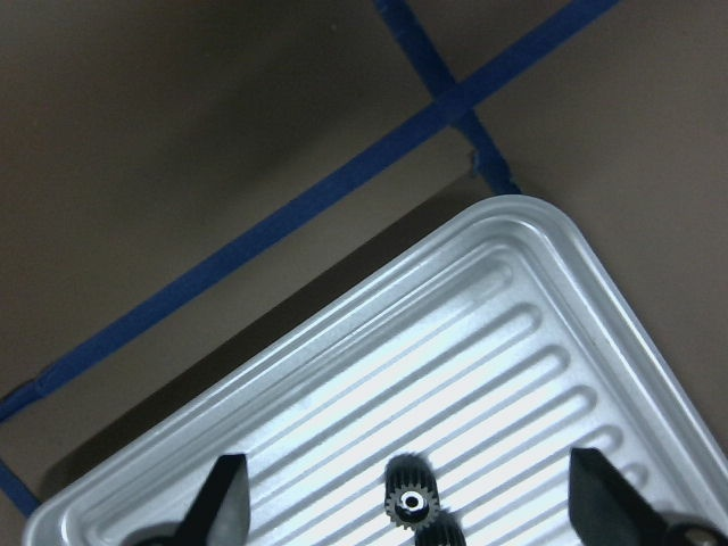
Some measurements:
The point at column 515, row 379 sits 21.2 centimeters from the camera.
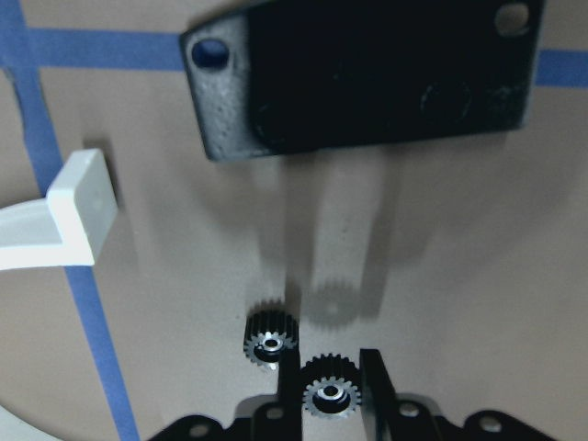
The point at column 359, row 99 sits 11.2 centimeters from the camera.
